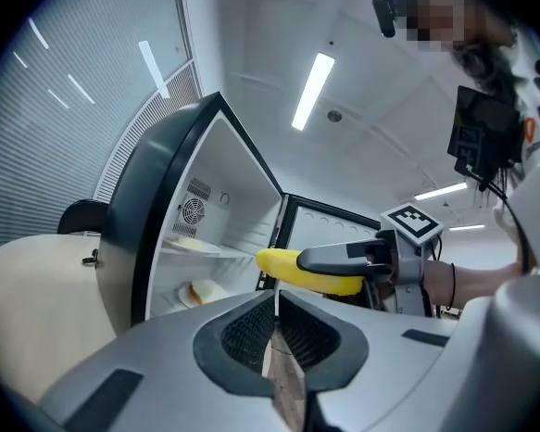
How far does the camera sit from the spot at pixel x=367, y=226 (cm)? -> 46.5 centimetres.
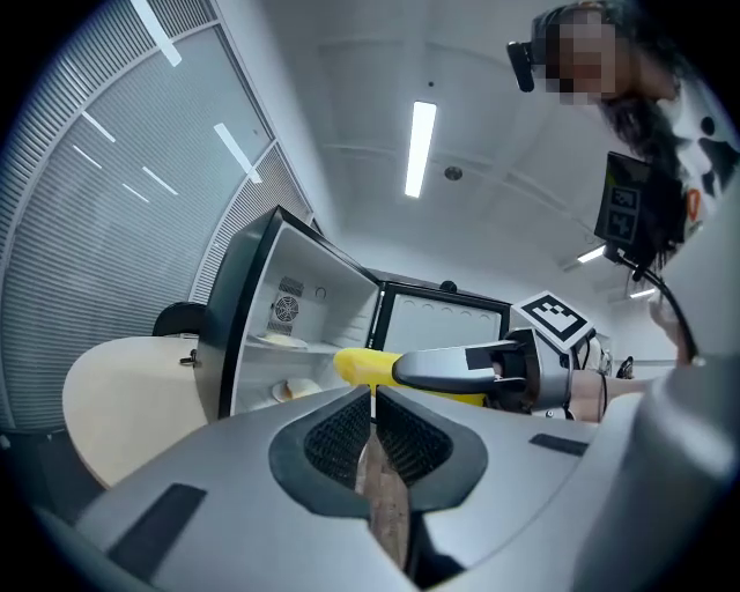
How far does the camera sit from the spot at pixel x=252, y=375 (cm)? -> 42.7 centimetres.
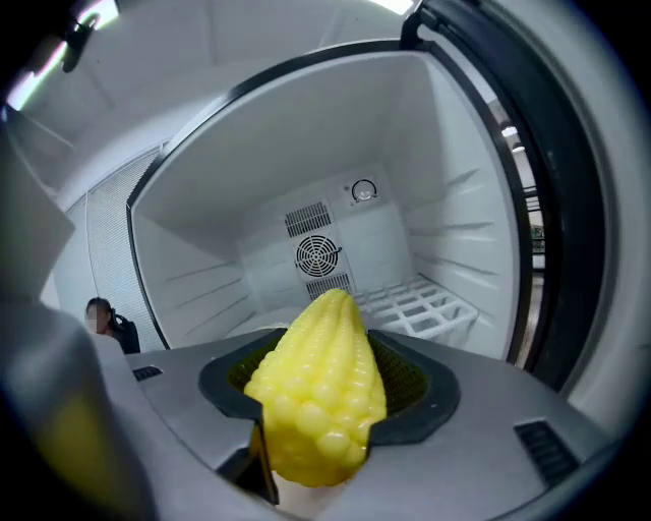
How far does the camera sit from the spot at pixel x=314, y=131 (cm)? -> 13.8 centimetres.
